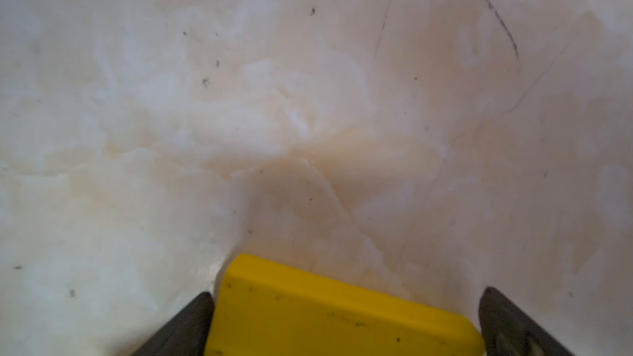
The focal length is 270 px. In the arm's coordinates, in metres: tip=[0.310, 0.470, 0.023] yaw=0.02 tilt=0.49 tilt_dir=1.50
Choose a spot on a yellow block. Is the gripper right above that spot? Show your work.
Yellow block: pixel (308, 332)
Spot straight below the gripper: (340, 312)
Offset right in the image ≈ -0.010 m
Offset up in the image ≈ -0.002 m
Image right, in the arm's axes = (cos(yaw), sin(yaw)) = (cos(0.02), sin(0.02)) = (1.000, 0.020)
Image up, in the arm's axes = (-sin(yaw), cos(yaw)) = (-0.020, 1.000)
Move = offset right × image right + offset up × image up = -0.010 × (1.000, 0.020) + (-0.002) × (-0.020, 1.000) = (-0.010, -0.002) m
Target = tip + move = (0.310, 0.470) + (-0.010, -0.002) = (0.300, 0.468) m
Length of the move = √((-0.010)² + (-0.002)²) = 0.010 m
Lined up (within 0.02 m)? 0.010 < 0.02, so yes
